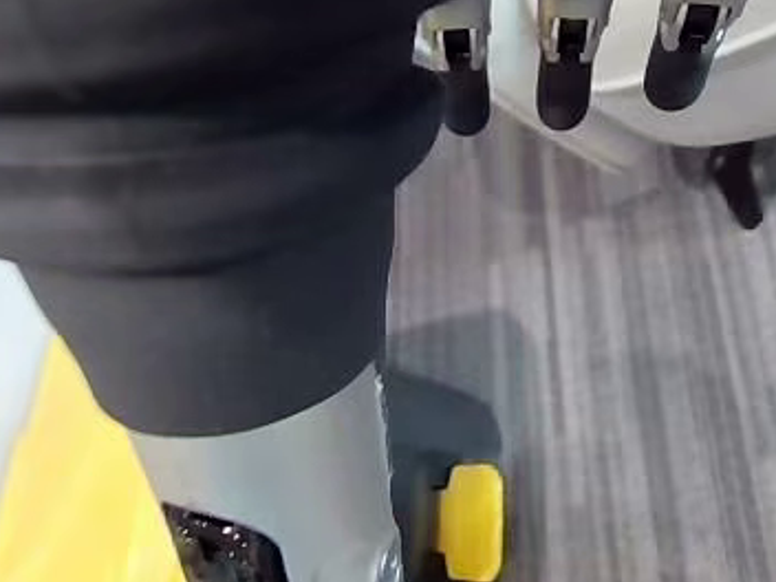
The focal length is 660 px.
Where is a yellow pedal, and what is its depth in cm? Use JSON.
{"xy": [472, 499], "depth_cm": 75.8}
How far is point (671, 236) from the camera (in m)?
0.75
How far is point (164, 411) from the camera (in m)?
0.07
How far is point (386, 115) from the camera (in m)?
0.06
